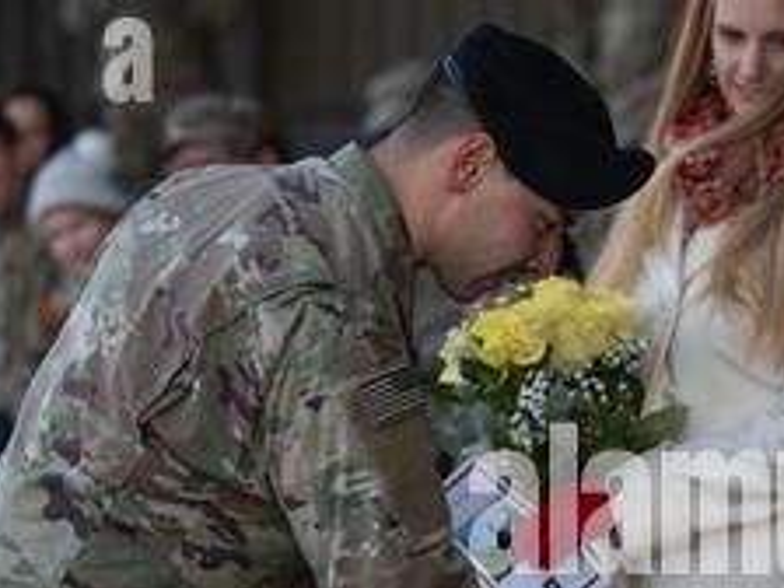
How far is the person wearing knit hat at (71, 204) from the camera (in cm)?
818.8
